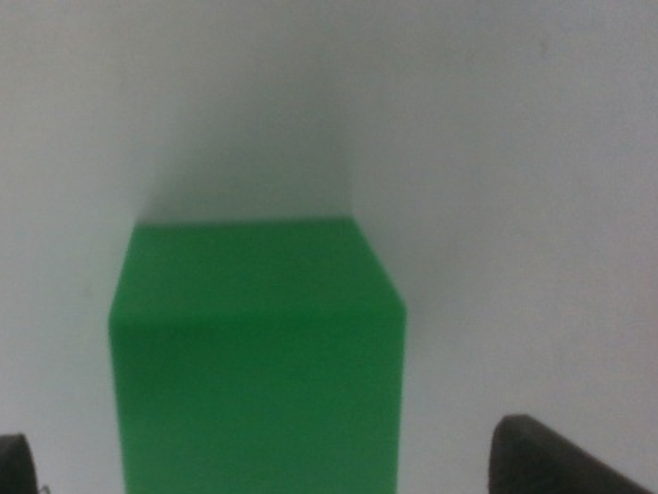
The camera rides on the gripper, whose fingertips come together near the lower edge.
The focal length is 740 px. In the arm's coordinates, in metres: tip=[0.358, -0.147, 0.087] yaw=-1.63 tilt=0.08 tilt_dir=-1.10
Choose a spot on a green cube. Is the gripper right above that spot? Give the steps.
Green cube: at (260, 389)
Going straight down, the gripper lands at: (273, 465)
Gap right in the image ~ -0.002 m
Gap up in the image ~ 0.014 m
Image right, in the arm's axes = (cos(yaw), sin(yaw)) = (cos(-1.63), sin(-1.63)) = (-0.059, -0.998)
Image up, in the arm's axes = (-sin(yaw), cos(yaw)) = (0.998, -0.059)
Move = gap right * image right + gap up * image up = -0.002 * (-0.059, -0.998) + 0.014 * (0.998, -0.059) = (0.014, 0.001) m
New position = tip + move = (0.358, -0.147) + (0.014, 0.001) = (0.372, -0.146) m
Length of the move = sqrt(0.014**2 + 0.001**2) = 0.014 m
Lined up (within 0.02 m)? 0.014 < 0.02, so yes
